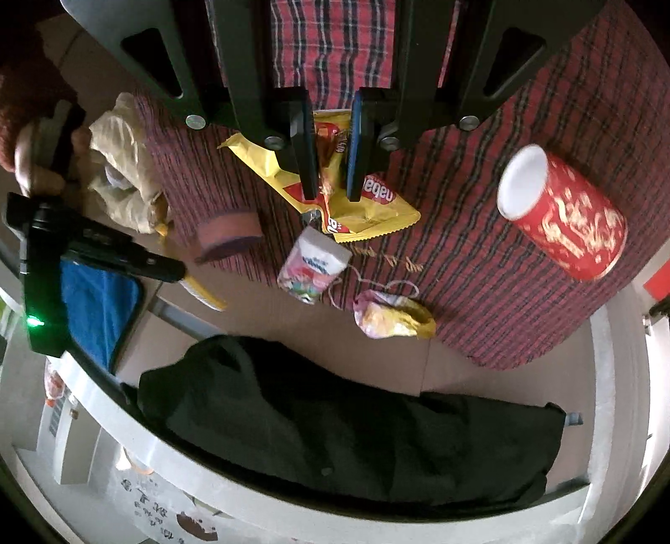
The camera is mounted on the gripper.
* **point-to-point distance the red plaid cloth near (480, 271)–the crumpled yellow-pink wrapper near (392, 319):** 12cm
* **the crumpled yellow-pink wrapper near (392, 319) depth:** 30cm
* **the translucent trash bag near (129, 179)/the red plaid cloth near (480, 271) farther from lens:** The translucent trash bag
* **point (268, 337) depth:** 34cm
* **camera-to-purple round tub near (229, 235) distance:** 24cm
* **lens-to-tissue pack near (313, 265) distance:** 27cm
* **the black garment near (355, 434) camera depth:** 25cm
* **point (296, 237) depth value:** 28cm
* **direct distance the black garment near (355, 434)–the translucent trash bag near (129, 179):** 45cm
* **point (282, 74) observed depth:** 14cm
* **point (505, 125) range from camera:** 12cm
